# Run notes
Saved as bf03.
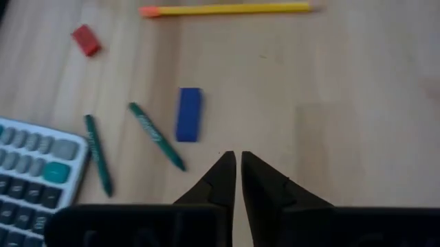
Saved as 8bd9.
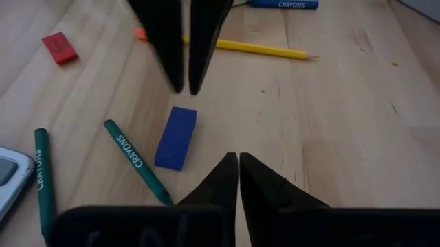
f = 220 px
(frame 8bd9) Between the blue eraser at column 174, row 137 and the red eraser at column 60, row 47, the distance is 0.159 m.
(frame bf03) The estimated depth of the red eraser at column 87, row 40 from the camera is 0.254 m.
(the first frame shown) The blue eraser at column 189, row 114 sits 0.199 m from the camera.
